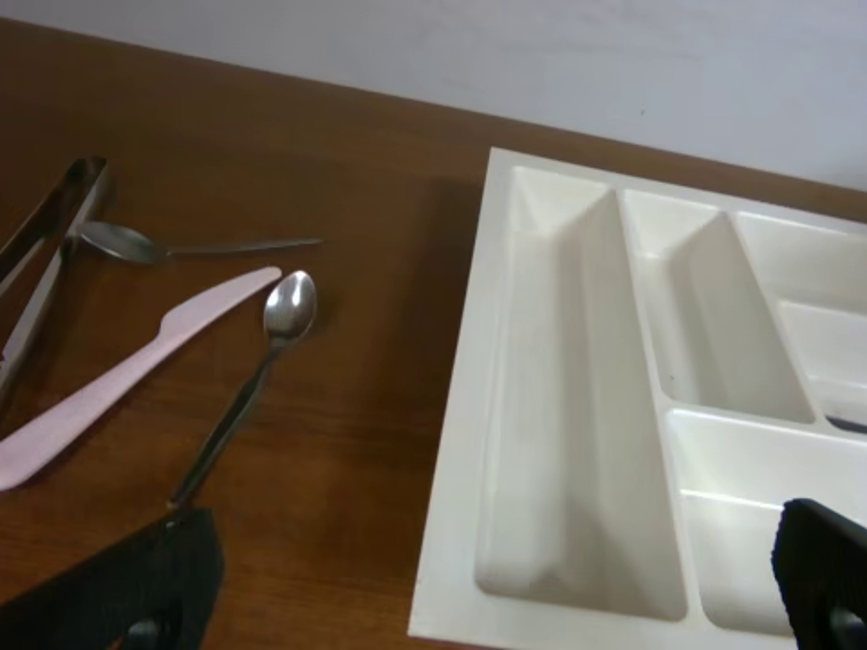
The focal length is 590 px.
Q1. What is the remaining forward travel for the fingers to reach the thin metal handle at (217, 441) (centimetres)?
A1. about 13.8 centimetres

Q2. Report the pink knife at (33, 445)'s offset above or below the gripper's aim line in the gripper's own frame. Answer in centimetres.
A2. down: 7.4 centimetres

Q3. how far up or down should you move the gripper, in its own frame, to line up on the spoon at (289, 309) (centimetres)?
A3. down: 5.5 centimetres

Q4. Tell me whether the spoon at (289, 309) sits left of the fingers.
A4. yes

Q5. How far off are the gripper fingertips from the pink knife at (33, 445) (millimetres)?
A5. about 235 millimetres

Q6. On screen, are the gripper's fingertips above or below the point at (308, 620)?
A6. above

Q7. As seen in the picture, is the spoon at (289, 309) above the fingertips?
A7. yes

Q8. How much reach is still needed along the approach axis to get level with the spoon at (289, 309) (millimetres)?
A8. about 209 millimetres

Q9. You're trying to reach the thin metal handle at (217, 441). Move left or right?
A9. left

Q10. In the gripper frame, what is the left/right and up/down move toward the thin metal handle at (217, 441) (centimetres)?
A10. left: 12.6 centimetres; down: 8.7 centimetres

